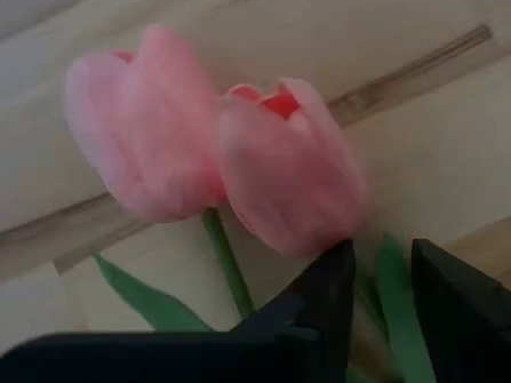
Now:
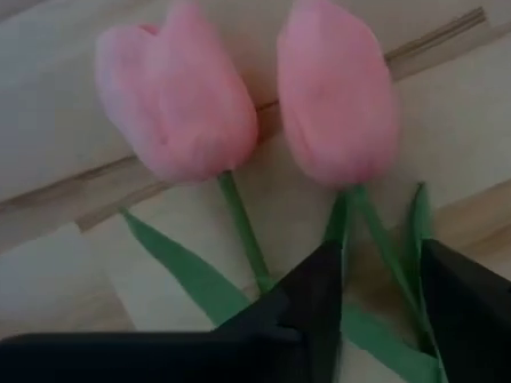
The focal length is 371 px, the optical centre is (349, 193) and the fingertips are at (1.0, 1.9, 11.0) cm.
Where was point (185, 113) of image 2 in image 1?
[158, 148]
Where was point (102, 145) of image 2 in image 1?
[82, 179]
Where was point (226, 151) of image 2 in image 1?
[206, 188]
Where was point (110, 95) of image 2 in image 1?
[81, 129]
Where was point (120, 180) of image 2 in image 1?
[102, 216]
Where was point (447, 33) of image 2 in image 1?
[450, 52]
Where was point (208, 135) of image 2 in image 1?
[184, 171]
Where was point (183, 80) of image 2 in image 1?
[158, 111]
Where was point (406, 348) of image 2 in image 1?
out of view
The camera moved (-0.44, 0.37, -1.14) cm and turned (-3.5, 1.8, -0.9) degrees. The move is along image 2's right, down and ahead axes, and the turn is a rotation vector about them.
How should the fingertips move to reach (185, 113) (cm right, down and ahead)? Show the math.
In image 1: (158, 148)
Lens distortion: small
Corrected for the turn = (158, 148) rotated by (3.5, -1.8, 0.9) degrees = (142, 121)
Disparity in x = 142 - 185 = -43 px
Pixels from centre = 142 - 349 = -207 px
Depth = (focal length * move right - pixels from centre * move ahead) / disparity = (371 * (-0.44) - (-207) * (-1.14)) / (-43) = (-163.24 - 235.98) / (-43) = -399.22 / (-43) = 9.3 cm
Right of the camera = (x - centre x) * depth / focal length = (185 - 349) * 9.3 / 371 = -4.1 cm
Down from the camera = (y - centre y) * depth / focal length = (113 - 193) * 9.3 / 371 = -2.0 cm
Offset = (right, down, depth) - fingertips = (-4.1, -2.0, 9.3) - (1.0, 1.9, 11.0) = (-5.1, -3.9, -1.7) cm
If I closed now, would that point be between the fingertips? no
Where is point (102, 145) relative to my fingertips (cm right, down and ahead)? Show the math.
In image 1: (82, 179)
Lens distortion: small
Corrected for the turn = (82, 179) rotated by (3.5, -1.8, 0.9) degrees = (63, 151)
Disparity in x = 63 - 102 = -39 px
Pixels from centre = 63 - 349 = -286 px
Depth = (focal length * move right - pixels from centre * move ahead) / disparity = (371 * (-0.44) - (-286) * (-1.14)) / (-39) = (-163.24 - 326.04) / (-39) = -489.28 / (-39) = 12.5 cm
Right of the camera = (x - centre x) * depth / focal length = (102 - 349) * 12.5 / 371 = -8.3 cm
Down from the camera = (y - centre y) * depth / focal length = (145 - 193) * 12.5 / 371 = -1.6 cm
Offset = (right, down, depth) - fingertips = (-8.3, -1.6, 12.5) - (1.0, 1.9, 11.0) = (-9.3, -3.5, 1.5) cm
If I closed now, would that point be between the fingertips? no
